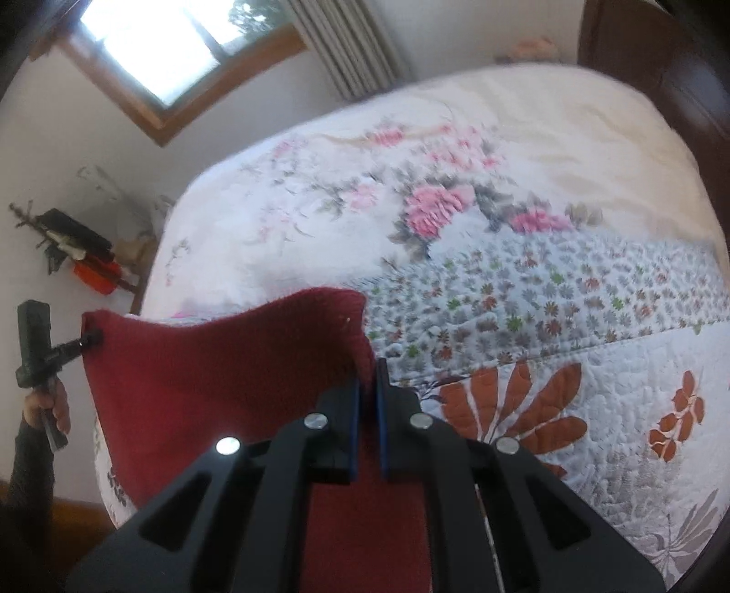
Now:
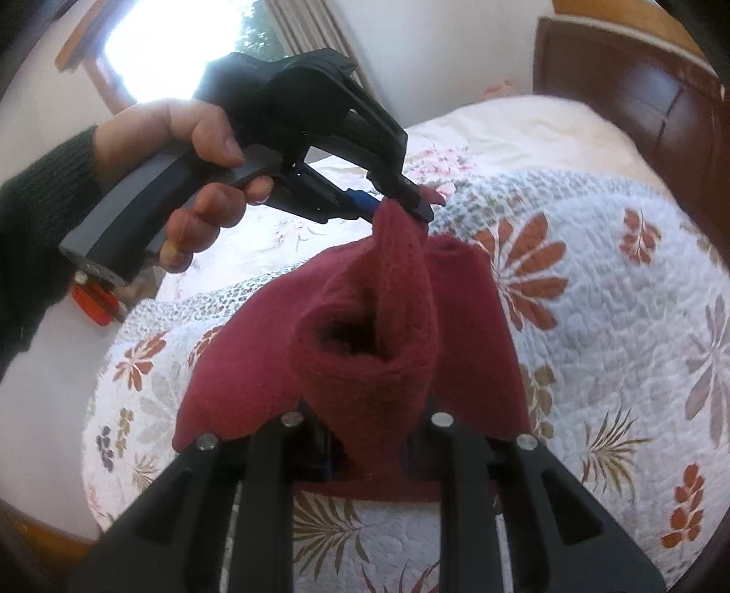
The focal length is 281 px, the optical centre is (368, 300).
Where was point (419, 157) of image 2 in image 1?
[432, 133]
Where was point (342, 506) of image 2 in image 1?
out of view
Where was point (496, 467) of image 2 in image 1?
on the gripper
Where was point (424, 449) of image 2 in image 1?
on the gripper
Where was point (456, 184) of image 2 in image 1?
[478, 189]
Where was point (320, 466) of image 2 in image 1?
on the gripper
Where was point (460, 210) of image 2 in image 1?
[466, 319]
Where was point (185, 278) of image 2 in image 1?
[174, 263]
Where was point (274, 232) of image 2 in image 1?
[259, 221]
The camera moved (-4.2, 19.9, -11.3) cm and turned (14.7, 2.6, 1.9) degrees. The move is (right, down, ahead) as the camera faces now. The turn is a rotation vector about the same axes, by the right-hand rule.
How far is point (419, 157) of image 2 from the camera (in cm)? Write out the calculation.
In image 1: (432, 133)
Lens distortion: too large to triangulate
Estimated depth ≈ 78.4 cm
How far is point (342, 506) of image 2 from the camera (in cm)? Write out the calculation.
In image 1: out of view, so can't triangulate
Estimated depth ≈ 16.2 cm
